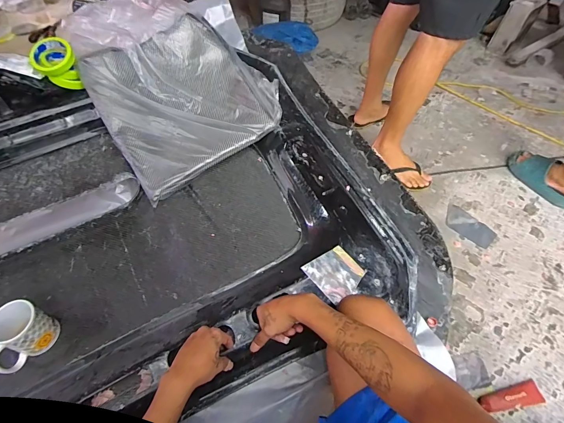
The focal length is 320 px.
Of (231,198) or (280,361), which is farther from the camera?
(231,198)

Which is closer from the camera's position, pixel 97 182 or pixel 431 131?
pixel 97 182

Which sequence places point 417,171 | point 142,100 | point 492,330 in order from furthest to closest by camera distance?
1. point 417,171
2. point 492,330
3. point 142,100

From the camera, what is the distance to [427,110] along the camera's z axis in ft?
4.94

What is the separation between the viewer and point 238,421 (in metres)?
0.57

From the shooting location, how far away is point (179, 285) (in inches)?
27.02

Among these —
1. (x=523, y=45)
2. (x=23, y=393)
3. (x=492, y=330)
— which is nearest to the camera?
(x=23, y=393)

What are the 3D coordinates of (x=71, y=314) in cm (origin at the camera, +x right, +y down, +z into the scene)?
(-44.8, 21.8, 64.1)

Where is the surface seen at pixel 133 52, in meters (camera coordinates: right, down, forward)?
(-0.372, -0.396, 0.765)

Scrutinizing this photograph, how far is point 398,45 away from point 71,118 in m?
1.08

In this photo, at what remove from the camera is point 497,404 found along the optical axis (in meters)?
0.80

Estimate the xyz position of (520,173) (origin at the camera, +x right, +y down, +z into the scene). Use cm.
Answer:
(88.5, -14.1, 126.1)

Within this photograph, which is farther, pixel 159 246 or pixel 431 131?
pixel 431 131

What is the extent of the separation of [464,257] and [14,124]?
131.0cm

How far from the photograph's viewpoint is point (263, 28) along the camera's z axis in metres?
1.70

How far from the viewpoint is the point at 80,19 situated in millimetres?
763

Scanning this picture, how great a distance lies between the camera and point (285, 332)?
57.3 centimetres

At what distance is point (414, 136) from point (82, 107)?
4.020 ft

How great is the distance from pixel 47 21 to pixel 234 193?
3.724ft

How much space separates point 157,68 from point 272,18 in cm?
123.7

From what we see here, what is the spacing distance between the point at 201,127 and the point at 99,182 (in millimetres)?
280

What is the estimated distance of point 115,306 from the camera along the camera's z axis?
0.66 m

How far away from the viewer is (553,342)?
0.92 metres
